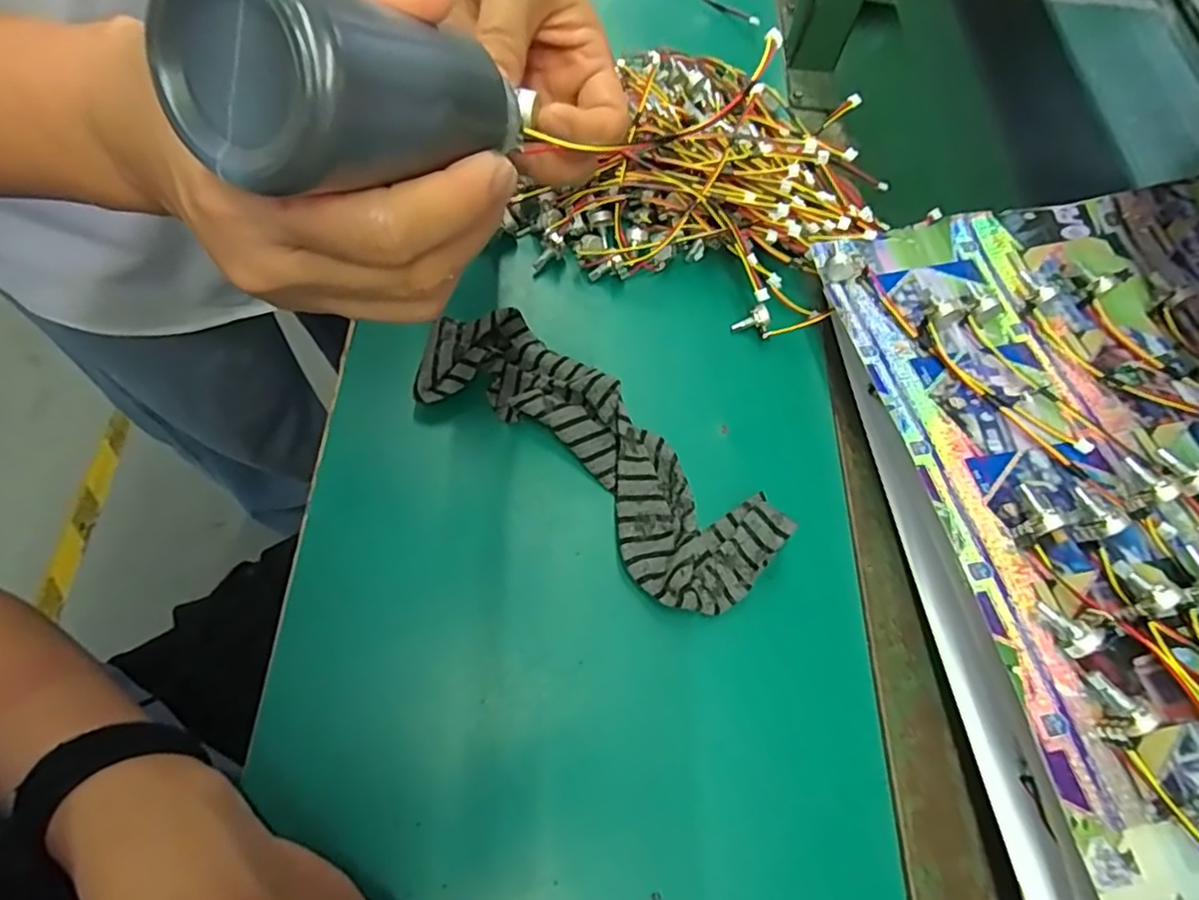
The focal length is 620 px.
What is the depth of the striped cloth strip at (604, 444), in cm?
34.8
